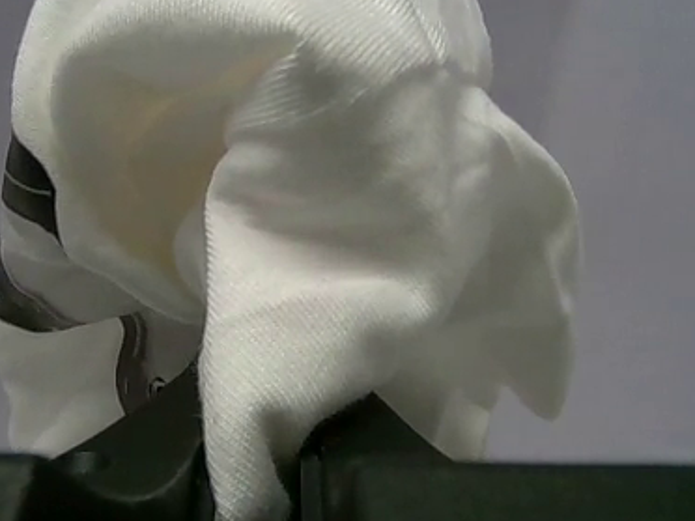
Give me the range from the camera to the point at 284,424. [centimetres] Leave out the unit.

8.7

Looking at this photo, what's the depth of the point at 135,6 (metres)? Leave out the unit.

0.100

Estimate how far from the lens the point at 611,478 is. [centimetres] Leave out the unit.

3.4

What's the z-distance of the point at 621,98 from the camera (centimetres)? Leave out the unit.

48.1

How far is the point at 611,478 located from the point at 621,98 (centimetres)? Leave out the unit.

49.0

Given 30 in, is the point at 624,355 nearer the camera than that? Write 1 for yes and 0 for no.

1

